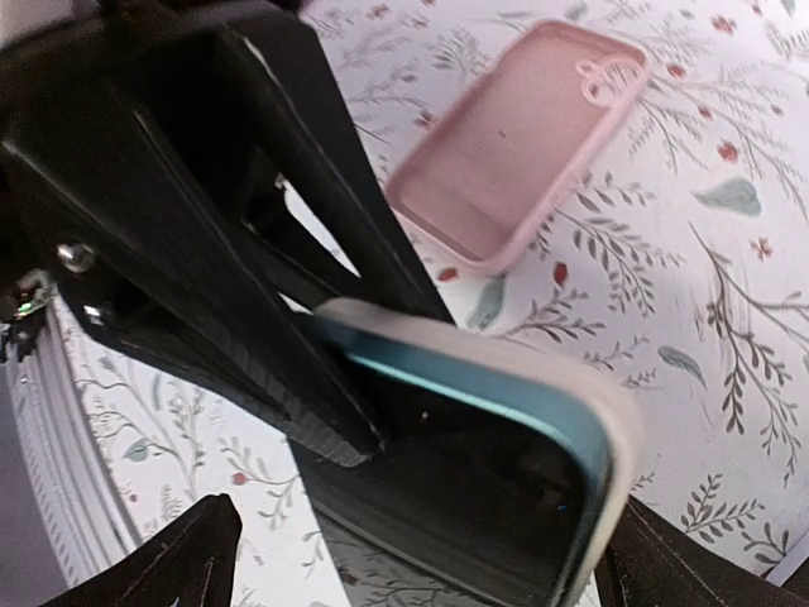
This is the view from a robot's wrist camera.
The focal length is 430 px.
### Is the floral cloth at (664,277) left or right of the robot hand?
right

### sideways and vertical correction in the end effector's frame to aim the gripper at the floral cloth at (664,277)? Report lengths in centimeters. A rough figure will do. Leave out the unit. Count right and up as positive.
10, 3

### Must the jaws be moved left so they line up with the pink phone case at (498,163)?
Nope.

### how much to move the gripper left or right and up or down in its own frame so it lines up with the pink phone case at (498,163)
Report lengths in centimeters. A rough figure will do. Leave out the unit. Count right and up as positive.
4, 6

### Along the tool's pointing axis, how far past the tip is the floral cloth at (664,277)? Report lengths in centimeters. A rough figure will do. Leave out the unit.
8

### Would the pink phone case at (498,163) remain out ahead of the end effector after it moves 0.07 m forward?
Yep.

